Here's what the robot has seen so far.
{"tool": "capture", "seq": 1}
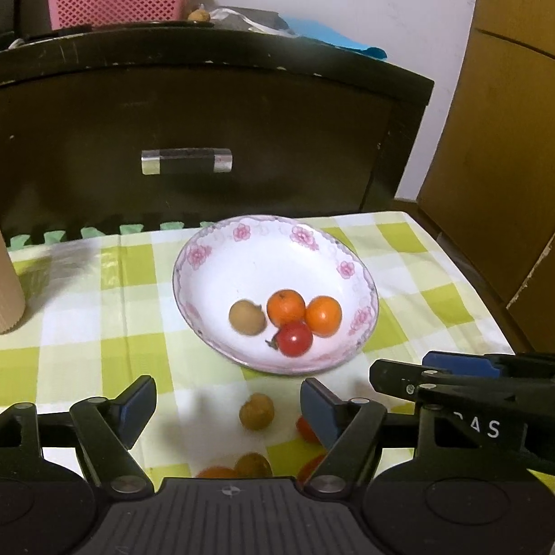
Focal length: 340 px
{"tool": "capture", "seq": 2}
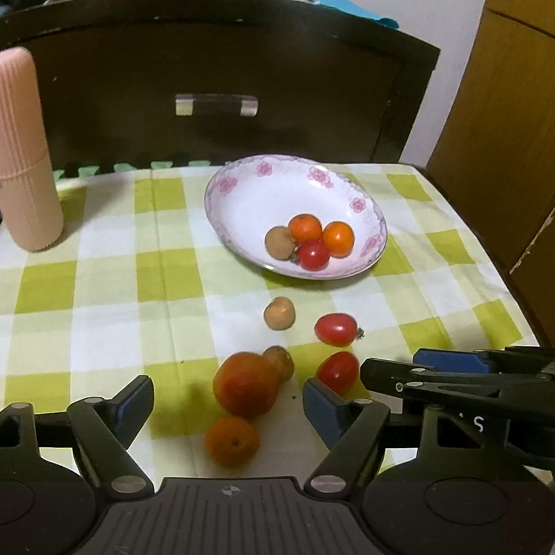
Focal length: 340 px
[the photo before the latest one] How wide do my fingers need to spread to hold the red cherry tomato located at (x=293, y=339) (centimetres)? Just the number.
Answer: 2.9
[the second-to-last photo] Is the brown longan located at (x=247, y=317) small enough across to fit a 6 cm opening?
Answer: yes
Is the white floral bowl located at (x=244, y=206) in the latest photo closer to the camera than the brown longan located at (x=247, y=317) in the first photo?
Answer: no
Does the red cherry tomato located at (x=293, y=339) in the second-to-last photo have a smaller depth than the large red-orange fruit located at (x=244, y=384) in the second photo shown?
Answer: no
